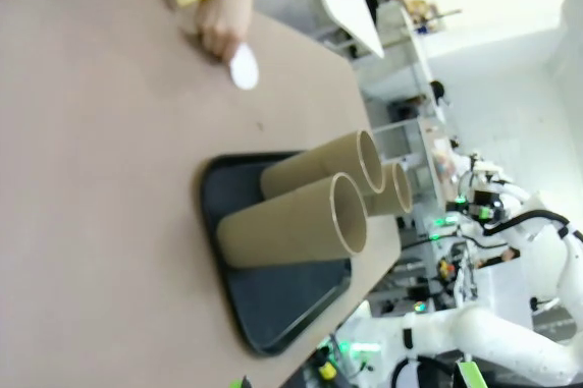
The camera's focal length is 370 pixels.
### Could you tell me the width of the cup at pixel [316, 222]?
About 7.1 cm

### Say which is more distant from the camera: the cup at pixel [316, 222] or the black tray at pixel [275, 300].
The black tray

### How long does the cup at pixel [316, 222] measure from end to end?
About 16.8 cm

